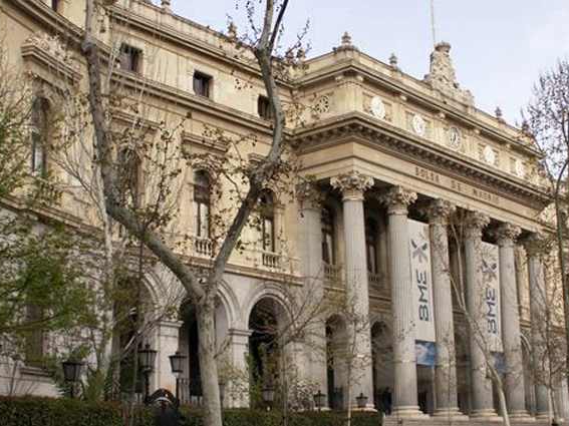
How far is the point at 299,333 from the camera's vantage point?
28202 mm

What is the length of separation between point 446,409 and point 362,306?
5.67 metres

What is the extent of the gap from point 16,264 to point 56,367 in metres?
3.70

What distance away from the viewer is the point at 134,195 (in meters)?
16.9

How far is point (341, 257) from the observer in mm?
40678

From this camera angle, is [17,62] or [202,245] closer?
[17,62]

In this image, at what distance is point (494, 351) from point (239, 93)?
47.8 ft

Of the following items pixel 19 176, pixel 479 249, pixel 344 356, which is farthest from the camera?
pixel 479 249

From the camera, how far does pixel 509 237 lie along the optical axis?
150ft

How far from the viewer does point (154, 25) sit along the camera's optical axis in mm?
34207

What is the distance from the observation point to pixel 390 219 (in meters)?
39.2

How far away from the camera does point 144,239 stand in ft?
48.0

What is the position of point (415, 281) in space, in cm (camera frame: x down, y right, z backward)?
(256, 493, -3854)

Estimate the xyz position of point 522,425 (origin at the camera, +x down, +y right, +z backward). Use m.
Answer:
(8.74, 9.77, -42.24)

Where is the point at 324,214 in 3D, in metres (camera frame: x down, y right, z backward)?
(0.04, 1.59, -40.68)

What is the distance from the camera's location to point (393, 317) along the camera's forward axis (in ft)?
125

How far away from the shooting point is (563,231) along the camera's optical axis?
2770 cm

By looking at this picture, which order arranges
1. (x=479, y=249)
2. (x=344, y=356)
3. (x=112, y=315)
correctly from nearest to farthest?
(x=112, y=315) < (x=344, y=356) < (x=479, y=249)

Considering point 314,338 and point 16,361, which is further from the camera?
point 314,338

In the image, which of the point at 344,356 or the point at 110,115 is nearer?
the point at 110,115

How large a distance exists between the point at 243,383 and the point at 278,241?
289 inches

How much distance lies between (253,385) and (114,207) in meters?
16.7

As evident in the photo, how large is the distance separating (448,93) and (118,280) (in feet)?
81.3
